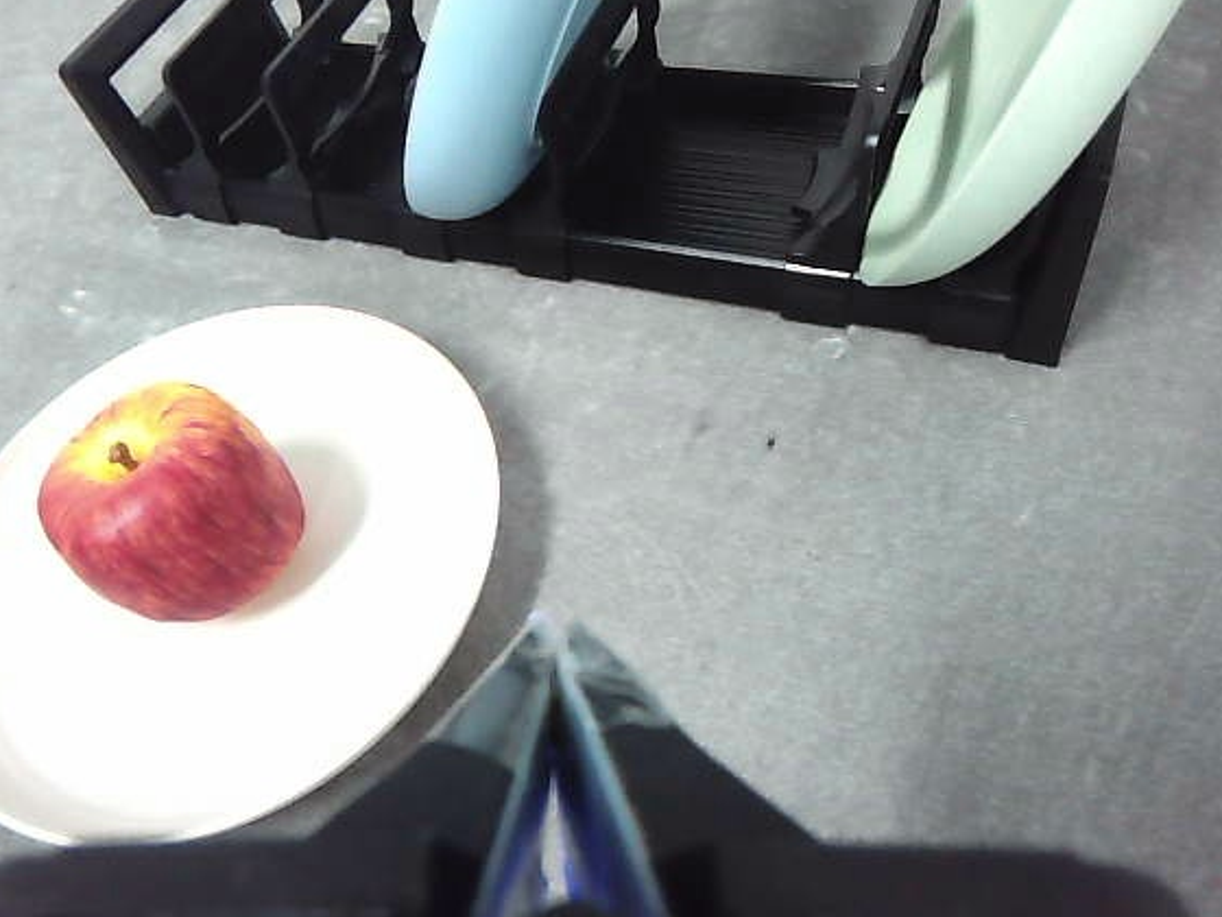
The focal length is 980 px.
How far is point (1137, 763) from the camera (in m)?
0.253
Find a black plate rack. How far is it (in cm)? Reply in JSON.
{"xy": [714, 180], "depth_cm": 40.2}
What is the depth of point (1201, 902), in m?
0.233
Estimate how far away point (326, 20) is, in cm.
39.7
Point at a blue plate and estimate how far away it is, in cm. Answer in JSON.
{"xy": [498, 70], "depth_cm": 28.3}
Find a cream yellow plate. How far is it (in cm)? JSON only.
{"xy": [387, 439], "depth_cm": 35.2}
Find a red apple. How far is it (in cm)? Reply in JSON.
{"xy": [171, 498], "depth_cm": 28.1}
